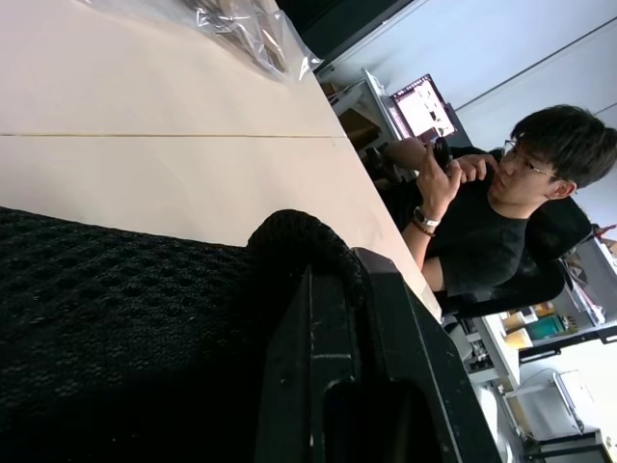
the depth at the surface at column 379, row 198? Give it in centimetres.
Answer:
Its depth is about 75cm.
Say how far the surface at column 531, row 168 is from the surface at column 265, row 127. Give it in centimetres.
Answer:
They're about 66cm apart.
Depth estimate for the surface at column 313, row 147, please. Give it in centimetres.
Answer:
Estimated at 56cm.
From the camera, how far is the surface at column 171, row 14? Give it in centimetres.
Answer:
Close to 38cm.
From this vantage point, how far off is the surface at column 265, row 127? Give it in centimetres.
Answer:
The depth is 45cm.
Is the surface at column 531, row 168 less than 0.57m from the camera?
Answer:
No.
